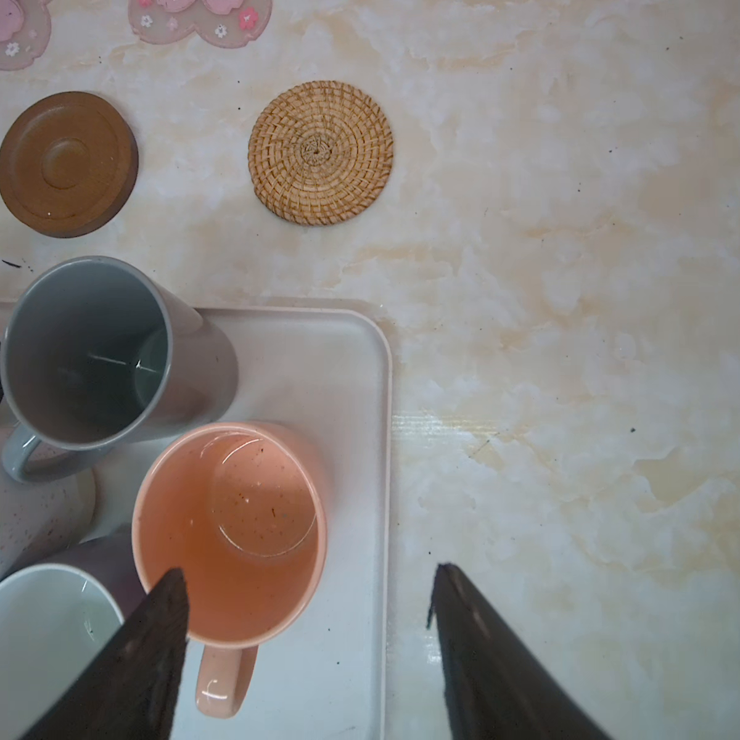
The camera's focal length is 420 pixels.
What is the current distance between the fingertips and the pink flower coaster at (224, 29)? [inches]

Around 15.0 in to the pink flower coaster at (224, 29).

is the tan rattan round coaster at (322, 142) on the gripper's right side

Yes.

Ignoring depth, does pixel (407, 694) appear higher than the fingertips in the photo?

No.

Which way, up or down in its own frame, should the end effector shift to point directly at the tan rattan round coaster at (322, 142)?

In the gripper's own frame, pointing straight at the tan rattan round coaster at (322, 142) requires the gripper to move up.

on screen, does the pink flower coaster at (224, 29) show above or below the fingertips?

The pink flower coaster at (224, 29) appears above the fingertips in the shot.

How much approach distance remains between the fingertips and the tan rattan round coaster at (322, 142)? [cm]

27.7 cm from the fingertips.

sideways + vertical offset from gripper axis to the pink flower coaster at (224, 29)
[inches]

To center the pink flower coaster at (224, 29) on the tool axis, the gripper moves 2.5 in left and 6.1 in up.

